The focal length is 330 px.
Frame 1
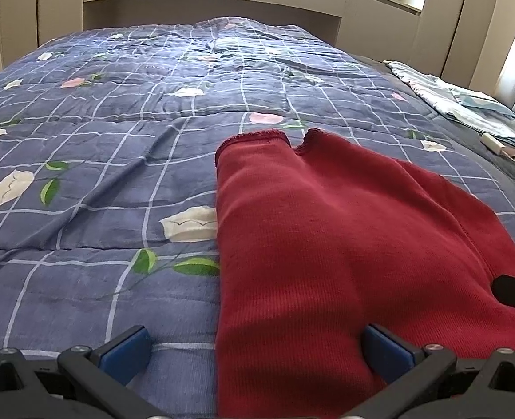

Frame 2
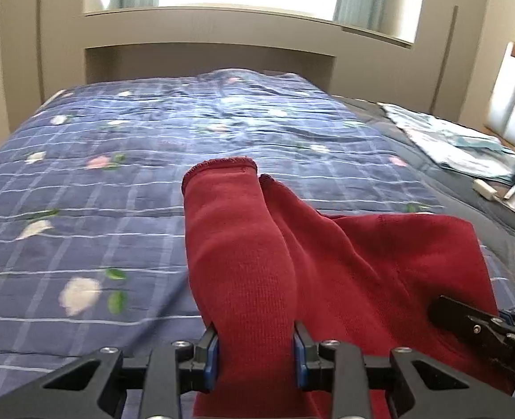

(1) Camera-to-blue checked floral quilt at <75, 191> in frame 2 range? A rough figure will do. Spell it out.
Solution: Nineteen inches
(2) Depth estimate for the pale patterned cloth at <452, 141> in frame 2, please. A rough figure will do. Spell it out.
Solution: Forty-one inches
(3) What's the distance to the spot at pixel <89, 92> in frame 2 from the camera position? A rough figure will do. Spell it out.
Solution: Forty-one inches
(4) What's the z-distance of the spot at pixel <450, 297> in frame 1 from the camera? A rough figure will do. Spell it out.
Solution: Six inches
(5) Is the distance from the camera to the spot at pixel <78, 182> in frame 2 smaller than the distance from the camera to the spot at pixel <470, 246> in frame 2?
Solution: No
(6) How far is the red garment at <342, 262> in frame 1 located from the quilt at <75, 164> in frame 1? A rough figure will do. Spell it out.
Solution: Ten inches
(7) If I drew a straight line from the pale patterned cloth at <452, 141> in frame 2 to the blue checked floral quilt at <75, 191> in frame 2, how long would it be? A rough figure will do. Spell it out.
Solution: Forty-six inches
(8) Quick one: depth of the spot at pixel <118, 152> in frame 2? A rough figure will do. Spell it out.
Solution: Twenty-four inches
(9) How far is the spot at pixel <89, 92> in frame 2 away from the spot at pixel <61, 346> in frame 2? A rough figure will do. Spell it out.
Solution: Forty-one inches
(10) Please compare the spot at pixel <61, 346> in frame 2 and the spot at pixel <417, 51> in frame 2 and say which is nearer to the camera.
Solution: The spot at pixel <61, 346> in frame 2
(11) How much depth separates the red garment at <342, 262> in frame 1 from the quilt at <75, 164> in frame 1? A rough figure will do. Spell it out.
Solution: Five inches
